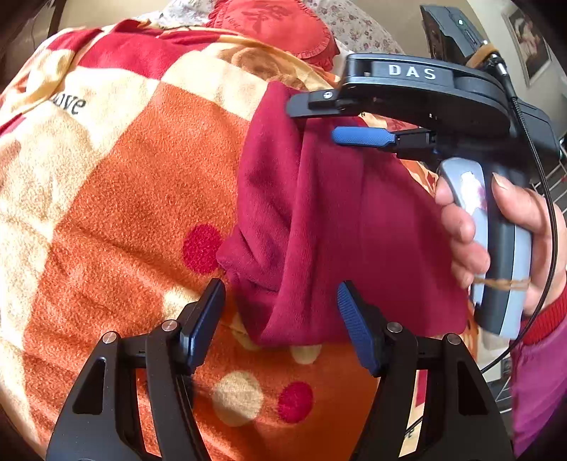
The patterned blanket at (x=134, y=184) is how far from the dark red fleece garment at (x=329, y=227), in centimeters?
About 13.0 cm.
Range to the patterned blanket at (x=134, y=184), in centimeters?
I'd estimate 11.2 cm.
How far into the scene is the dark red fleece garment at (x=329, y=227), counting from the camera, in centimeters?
Its depth is about 14.3 cm.
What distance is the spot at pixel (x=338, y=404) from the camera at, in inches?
Close to 4.8 in.
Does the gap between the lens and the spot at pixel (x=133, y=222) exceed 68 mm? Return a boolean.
True
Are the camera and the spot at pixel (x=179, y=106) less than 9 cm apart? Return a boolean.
False
